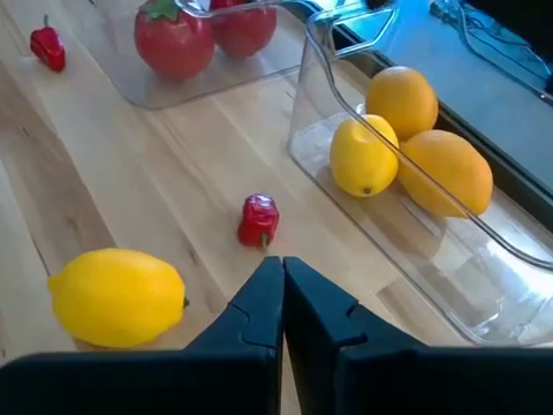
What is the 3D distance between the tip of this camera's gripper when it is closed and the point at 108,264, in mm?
119

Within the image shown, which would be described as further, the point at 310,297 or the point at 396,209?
the point at 396,209

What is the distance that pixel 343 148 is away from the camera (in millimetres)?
285

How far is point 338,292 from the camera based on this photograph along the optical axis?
81mm

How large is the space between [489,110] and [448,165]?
21.2 cm

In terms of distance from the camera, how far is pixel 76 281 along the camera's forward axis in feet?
0.588

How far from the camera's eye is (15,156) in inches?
10.30

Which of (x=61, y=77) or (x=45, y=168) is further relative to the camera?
(x=61, y=77)

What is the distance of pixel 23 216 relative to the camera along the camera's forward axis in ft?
0.775

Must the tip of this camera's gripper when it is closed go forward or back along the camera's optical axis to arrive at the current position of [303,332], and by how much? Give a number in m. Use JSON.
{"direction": "back", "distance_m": 0.029}

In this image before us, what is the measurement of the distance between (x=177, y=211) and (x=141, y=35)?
0.153m

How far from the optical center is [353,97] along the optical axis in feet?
1.297

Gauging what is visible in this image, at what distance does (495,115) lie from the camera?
437mm

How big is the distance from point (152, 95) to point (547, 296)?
0.364m

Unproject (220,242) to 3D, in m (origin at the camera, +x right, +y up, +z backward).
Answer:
(-0.039, -0.025, -0.259)

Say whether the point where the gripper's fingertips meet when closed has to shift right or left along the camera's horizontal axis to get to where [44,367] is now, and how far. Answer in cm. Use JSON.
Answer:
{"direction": "left", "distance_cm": 2.5}

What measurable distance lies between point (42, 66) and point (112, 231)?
0.639ft

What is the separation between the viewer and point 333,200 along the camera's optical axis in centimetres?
30.6

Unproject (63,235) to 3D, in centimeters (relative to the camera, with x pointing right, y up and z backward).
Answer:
(-13.9, -1.9, -23.5)

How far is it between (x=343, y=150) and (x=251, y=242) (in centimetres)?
9.8

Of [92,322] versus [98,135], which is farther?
[98,135]

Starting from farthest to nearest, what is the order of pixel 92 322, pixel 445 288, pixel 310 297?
pixel 445 288 > pixel 92 322 > pixel 310 297

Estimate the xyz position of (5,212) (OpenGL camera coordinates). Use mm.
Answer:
(-180, -3, -235)

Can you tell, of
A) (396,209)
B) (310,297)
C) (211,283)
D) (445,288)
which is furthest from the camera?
(396,209)

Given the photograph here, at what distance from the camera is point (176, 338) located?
0.215 m

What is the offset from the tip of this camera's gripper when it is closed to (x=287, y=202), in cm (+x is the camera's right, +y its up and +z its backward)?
(0.5, 2.3, -18.5)

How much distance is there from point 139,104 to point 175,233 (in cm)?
13.7
